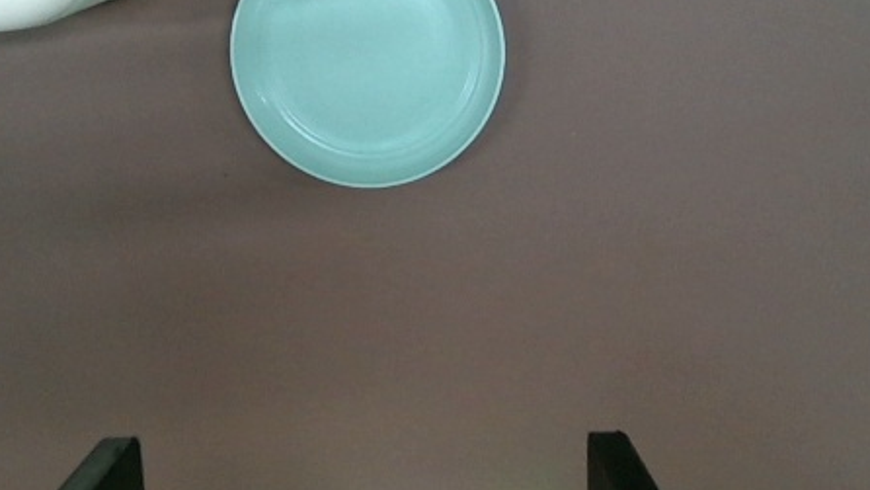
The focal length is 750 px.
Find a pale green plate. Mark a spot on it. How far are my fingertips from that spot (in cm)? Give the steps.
Where the fingertips would meet: pixel (373, 425), depth ≈ 15.5 cm
Pale green plate: pixel (365, 40), depth ≈ 55.7 cm
Ahead = object depth - fingertip depth = 55.7 - 15.5 = 40.2 cm
Right of the fingertips ≈ -3.1 cm
Down from the fingertips ≈ -14.7 cm
Straight-line distance = sqrt(ahead^2 + right^2 + down^2) = sqrt(40.2^2 + (-3.1)^2 + (-14.7)^2) = 42.9 cm
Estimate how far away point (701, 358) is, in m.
0.65
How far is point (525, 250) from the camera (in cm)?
61.5
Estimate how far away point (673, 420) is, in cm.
66.8
